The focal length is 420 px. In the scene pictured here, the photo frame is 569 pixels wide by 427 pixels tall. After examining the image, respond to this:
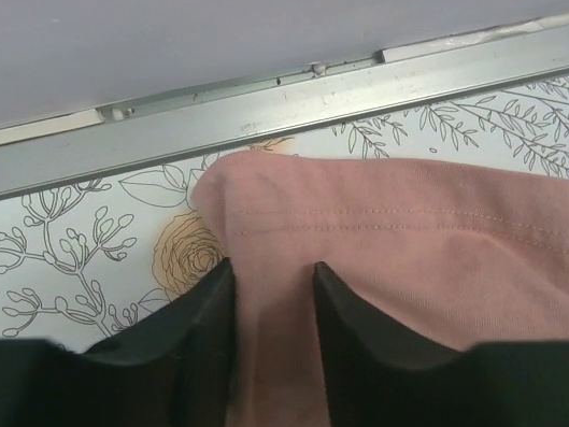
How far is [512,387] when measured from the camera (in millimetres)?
30

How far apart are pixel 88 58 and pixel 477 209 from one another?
0.14 meters

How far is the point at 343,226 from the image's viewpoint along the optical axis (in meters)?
0.14

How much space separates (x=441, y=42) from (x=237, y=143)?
9.8cm

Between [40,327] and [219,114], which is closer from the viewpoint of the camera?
[40,327]

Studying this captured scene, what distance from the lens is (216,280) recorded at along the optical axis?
0.12m

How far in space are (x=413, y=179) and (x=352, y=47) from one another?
0.07 metres

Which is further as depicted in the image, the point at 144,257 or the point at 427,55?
the point at 427,55

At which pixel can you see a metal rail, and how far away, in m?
(372, 85), 0.175 m

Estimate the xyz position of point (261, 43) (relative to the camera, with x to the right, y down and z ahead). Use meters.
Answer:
(-0.009, -0.064, 0.159)

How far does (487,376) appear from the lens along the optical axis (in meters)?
0.03

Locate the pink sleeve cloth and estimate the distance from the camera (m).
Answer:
[404, 246], 0.137 m

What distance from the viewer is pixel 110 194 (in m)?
0.16

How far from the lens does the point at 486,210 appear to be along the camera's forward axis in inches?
5.44

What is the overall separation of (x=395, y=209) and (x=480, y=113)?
0.07 m

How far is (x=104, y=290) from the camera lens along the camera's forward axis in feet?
0.49

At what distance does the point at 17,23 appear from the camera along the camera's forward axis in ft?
0.41

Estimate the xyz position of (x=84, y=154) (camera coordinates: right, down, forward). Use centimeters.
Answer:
(-7.9, -2.3, 16.4)
